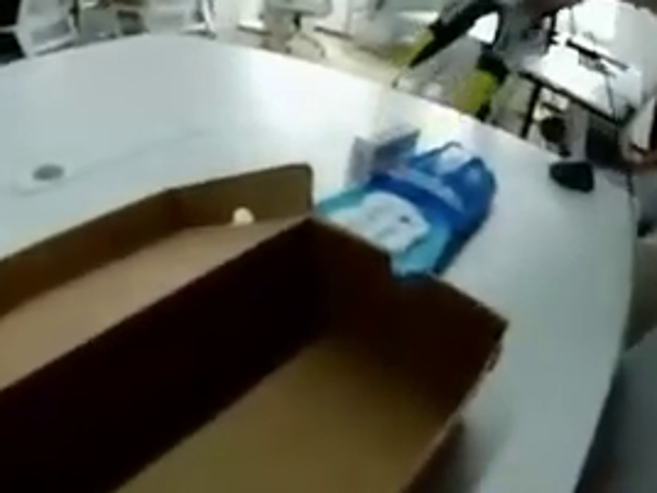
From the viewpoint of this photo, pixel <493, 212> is 62.2 cm away.
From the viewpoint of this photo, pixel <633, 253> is 62.1 cm away.
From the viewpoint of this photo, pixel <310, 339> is 38.3 cm away.
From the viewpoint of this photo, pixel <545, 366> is 40.8 cm away.
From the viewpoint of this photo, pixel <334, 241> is 35.1 cm away.
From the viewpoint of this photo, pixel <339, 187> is 60.5 cm away.
